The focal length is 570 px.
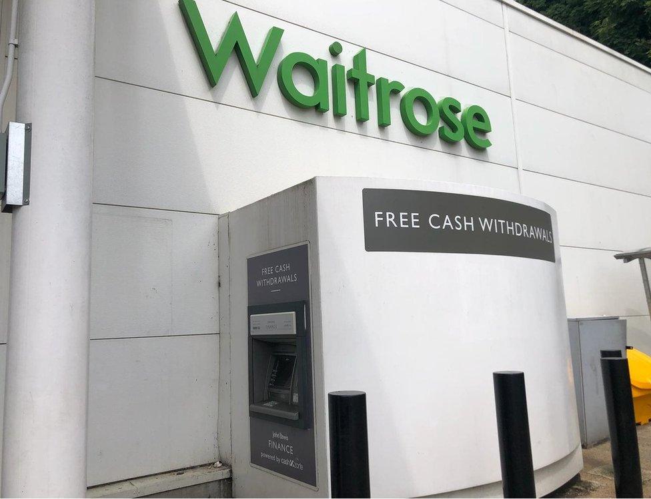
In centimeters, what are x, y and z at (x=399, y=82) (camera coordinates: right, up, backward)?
(74, 167, -573)

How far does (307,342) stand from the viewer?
3.22 metres

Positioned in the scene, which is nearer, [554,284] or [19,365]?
[19,365]

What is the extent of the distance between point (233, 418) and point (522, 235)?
2.35 metres

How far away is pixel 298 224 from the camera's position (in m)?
3.36

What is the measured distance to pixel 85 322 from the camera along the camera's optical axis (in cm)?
264

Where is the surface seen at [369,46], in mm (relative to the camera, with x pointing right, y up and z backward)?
(439, 2015, -5664)

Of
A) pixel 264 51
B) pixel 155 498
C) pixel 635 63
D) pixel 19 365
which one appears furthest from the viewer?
pixel 635 63

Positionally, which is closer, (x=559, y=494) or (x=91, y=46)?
(x=91, y=46)

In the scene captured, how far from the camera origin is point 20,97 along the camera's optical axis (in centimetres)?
265

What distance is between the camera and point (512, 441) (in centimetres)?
268

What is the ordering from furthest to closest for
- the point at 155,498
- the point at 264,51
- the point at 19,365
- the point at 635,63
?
the point at 635,63 > the point at 264,51 > the point at 155,498 > the point at 19,365

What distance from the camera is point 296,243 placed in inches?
132

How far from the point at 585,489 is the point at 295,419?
2320 mm

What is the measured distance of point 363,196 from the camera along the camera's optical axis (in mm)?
3363

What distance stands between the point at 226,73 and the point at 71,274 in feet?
8.30

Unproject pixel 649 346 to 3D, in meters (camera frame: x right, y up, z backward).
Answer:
(4.49, -1.34, -7.92)

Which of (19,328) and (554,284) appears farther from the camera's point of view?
(554,284)

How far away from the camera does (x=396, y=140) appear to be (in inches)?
223

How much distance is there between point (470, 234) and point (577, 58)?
5740 mm

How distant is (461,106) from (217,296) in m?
3.69

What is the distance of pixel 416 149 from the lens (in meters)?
5.81

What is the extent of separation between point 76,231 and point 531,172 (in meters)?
5.73
